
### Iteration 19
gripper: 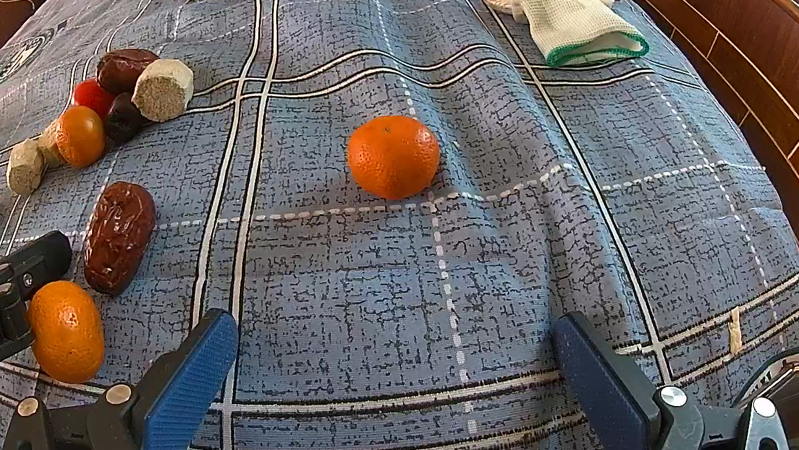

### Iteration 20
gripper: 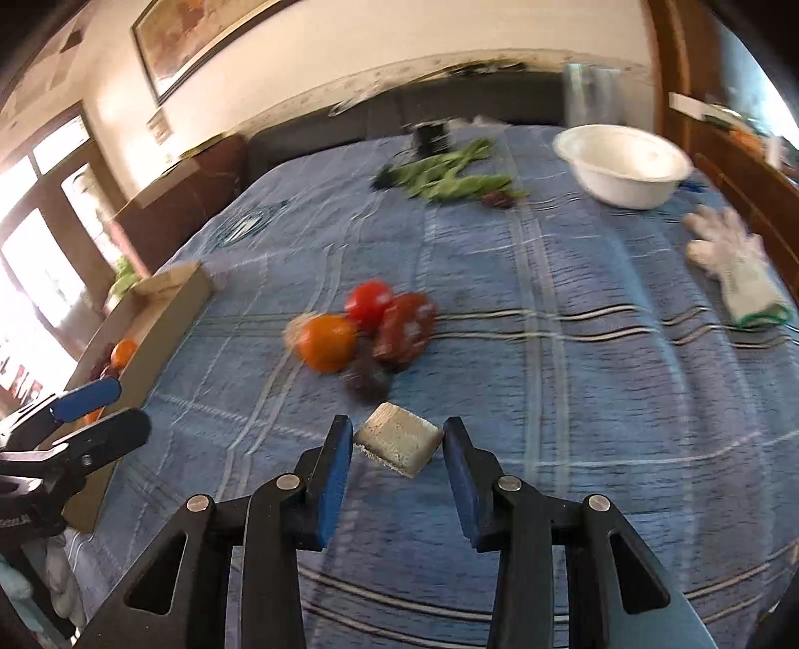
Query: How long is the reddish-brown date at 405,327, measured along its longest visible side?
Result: Roughly 4.5 cm.
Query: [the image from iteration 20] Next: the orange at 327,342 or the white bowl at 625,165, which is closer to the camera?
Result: Going with the orange.
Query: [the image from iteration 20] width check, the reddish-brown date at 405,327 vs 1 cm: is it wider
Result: yes
